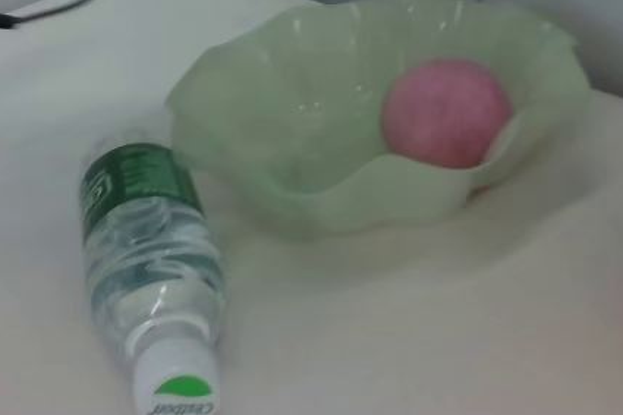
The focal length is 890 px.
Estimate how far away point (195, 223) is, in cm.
39.1
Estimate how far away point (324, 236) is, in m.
0.45
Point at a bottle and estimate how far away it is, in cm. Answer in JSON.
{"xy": [154, 280], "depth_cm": 35.9}
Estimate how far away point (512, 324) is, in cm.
36.9
